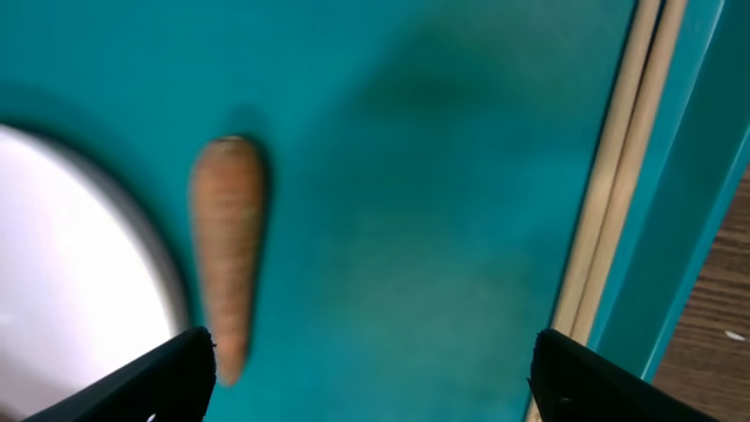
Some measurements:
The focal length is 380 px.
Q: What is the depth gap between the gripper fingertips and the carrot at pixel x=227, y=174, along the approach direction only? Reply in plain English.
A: 6.6 cm more.
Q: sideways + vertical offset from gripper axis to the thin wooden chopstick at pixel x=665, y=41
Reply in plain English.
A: The sideways and vertical offset from the gripper's axis to the thin wooden chopstick at pixel x=665, y=41 is 9.4 cm right and 7.0 cm up.
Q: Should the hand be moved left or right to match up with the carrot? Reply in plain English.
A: Pretty sure it's left.
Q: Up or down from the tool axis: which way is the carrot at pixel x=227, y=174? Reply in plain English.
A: In the end effector's frame, pointing straight at the carrot at pixel x=227, y=174 requires the gripper to move up.
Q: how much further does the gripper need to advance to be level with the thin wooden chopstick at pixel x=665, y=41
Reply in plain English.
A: 6.2 cm in the pointing direction.
